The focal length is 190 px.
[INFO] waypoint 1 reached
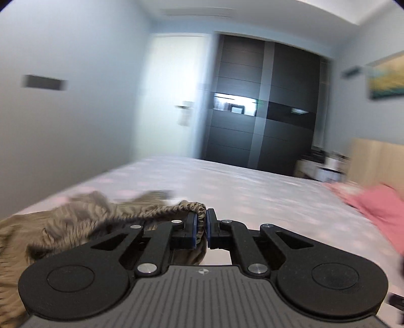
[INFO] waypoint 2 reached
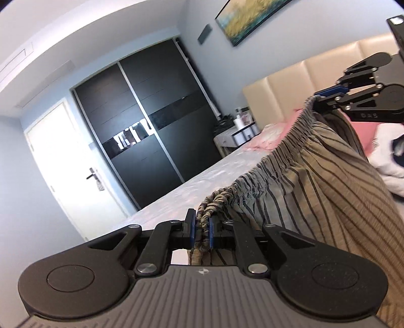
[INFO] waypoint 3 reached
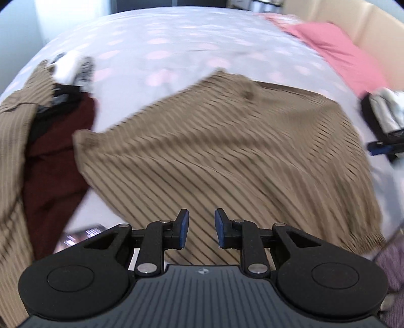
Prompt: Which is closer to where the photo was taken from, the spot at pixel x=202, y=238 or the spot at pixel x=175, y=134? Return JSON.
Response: {"answer": "spot at pixel x=202, y=238"}

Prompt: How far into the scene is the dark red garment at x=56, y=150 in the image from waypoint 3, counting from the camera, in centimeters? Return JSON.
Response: {"answer_cm": 22.6}

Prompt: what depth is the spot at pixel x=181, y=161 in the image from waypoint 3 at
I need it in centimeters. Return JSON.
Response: {"answer_cm": 26.4}

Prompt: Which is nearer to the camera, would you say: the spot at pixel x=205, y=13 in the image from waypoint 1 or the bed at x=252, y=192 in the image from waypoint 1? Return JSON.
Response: {"answer": "bed at x=252, y=192 in the image from waypoint 1"}

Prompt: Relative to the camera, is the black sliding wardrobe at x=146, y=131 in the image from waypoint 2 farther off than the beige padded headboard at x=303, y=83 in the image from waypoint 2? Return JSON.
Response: {"answer": true}

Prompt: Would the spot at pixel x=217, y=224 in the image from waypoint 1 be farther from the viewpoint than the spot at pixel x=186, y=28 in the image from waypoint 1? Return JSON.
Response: {"answer": false}

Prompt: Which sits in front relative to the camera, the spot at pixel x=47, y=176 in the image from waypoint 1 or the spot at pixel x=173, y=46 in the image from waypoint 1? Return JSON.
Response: {"answer": "spot at pixel x=47, y=176 in the image from waypoint 1"}

